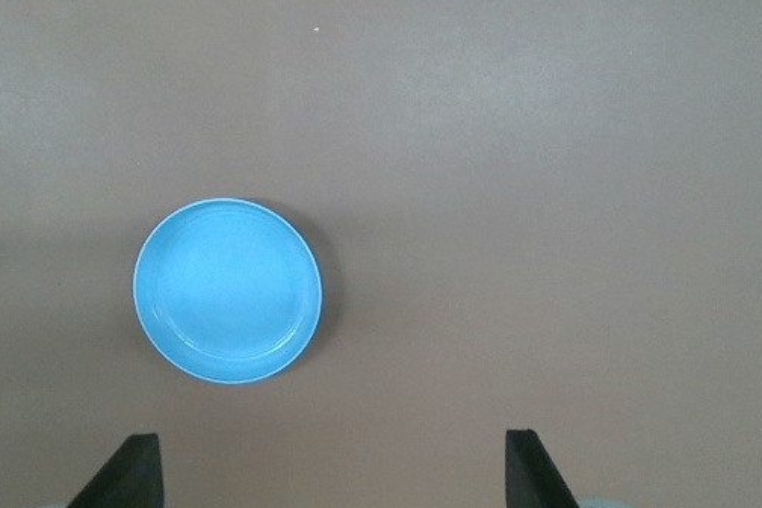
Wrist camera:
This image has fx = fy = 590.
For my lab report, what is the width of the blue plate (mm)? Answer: 196 millimetres
